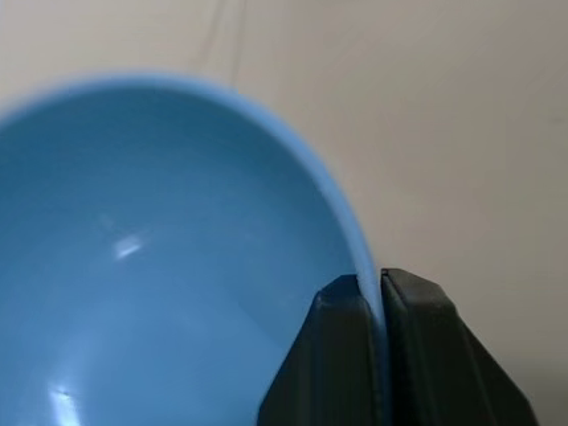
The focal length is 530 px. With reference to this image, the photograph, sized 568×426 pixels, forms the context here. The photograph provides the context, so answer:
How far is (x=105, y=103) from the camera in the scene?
0.12m

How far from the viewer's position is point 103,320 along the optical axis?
150mm

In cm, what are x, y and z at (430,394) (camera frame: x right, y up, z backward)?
(1.8, -2.3, -6.2)

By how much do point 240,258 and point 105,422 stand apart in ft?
0.20

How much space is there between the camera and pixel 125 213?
14.4 centimetres

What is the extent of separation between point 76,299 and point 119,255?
0.062ft

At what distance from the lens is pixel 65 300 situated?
15.1 cm

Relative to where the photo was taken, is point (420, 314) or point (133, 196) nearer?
point (420, 314)

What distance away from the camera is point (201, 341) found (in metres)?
0.14

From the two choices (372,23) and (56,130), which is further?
(372,23)

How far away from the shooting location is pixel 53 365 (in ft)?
0.49

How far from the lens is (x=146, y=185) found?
13.9 cm

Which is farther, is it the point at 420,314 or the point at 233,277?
the point at 233,277

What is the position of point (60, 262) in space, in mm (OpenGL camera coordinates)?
(-62, -14, -149)

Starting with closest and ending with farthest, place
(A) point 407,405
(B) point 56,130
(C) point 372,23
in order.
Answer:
(A) point 407,405 → (B) point 56,130 → (C) point 372,23

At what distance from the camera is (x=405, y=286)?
8.2cm

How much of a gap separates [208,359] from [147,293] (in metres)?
0.03

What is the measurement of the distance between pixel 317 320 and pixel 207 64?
0.22m

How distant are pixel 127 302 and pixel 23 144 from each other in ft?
0.16

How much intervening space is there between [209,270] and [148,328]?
25 mm

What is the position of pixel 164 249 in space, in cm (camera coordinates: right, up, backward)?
(-3.2, -1.0, -14.4)

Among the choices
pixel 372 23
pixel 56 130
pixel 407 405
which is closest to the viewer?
pixel 407 405

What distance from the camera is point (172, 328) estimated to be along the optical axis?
14.4 centimetres
